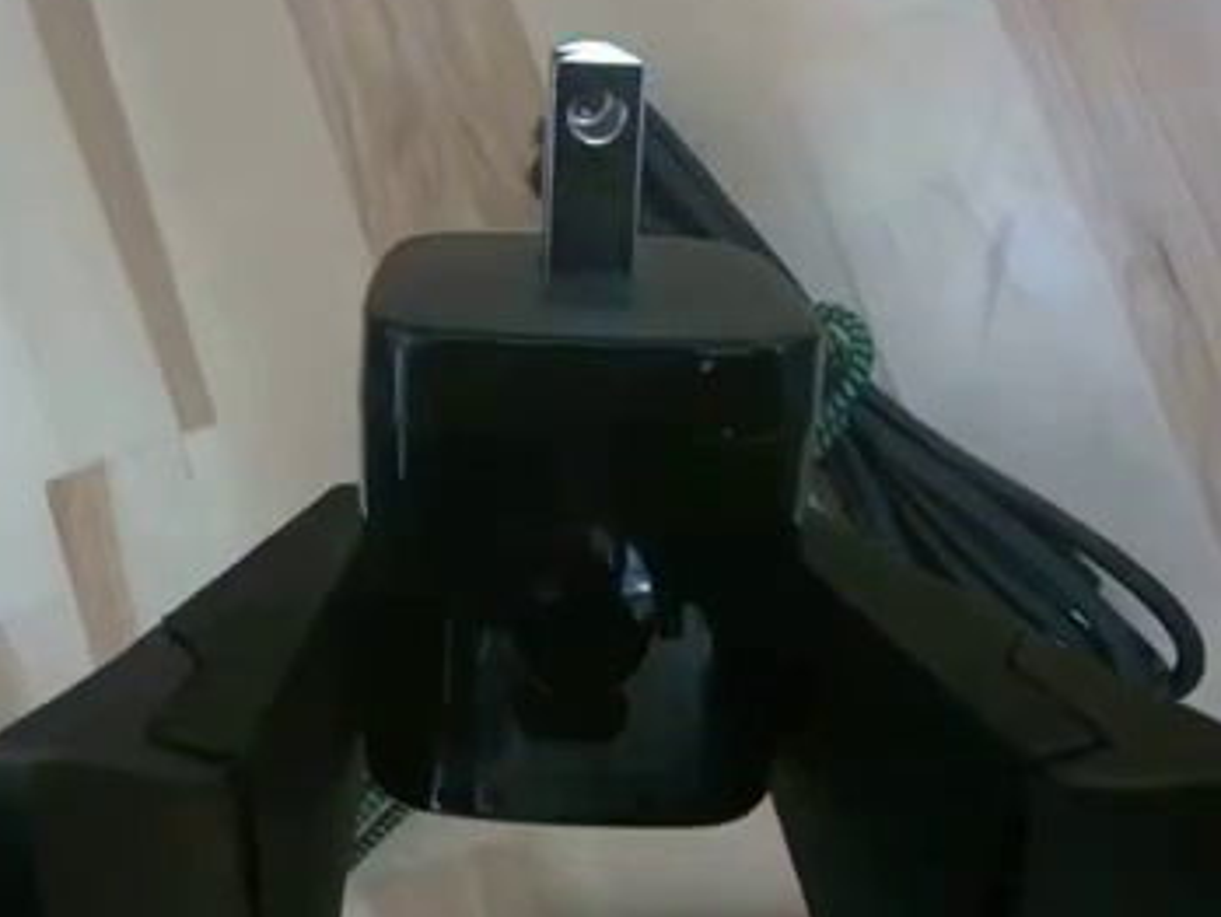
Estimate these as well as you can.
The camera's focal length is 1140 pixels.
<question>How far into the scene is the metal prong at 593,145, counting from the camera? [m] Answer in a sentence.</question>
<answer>The z-distance from the camera to the metal prong at 593,145 is 0.081 meters.</answer>
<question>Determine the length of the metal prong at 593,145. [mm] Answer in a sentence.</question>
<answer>The length of the metal prong at 593,145 is about 17 millimeters.</answer>
